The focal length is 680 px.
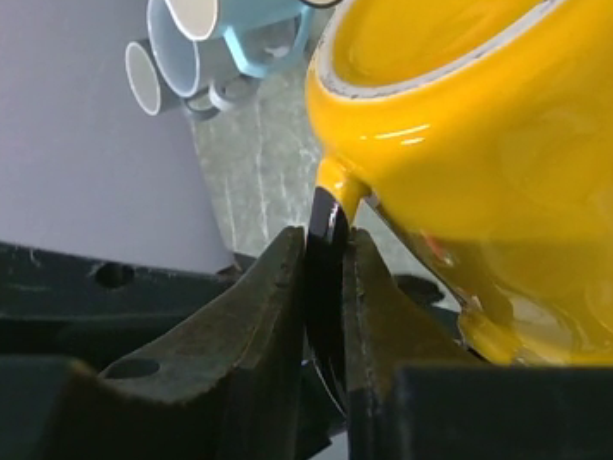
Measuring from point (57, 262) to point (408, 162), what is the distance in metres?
0.11

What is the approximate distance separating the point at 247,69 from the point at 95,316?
0.936ft

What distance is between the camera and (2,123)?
73.5cm

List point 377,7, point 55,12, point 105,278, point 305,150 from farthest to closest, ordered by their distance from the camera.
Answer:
1. point 55,12
2. point 305,150
3. point 105,278
4. point 377,7

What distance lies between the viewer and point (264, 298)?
0.10 m

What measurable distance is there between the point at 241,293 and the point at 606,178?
0.191ft

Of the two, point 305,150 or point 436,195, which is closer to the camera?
point 436,195

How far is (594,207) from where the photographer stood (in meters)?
0.10

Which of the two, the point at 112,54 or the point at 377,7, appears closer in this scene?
the point at 377,7

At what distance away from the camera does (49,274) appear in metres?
0.17

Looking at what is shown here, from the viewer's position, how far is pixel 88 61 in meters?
0.77

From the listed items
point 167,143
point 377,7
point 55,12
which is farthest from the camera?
point 167,143

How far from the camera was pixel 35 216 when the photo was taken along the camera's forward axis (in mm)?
763

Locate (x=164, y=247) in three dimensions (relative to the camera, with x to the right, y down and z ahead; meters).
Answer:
(-0.171, 0.019, 0.841)

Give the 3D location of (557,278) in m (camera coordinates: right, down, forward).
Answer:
(0.043, 0.008, 0.115)

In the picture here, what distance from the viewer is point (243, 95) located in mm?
523

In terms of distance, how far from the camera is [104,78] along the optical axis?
782mm

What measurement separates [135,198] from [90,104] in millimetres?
121

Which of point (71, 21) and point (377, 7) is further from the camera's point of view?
point (71, 21)

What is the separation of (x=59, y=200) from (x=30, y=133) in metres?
0.08

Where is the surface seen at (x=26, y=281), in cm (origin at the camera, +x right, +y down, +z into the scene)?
(-6.9, 1.2, 17.2)

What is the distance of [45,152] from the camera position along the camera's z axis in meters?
0.76
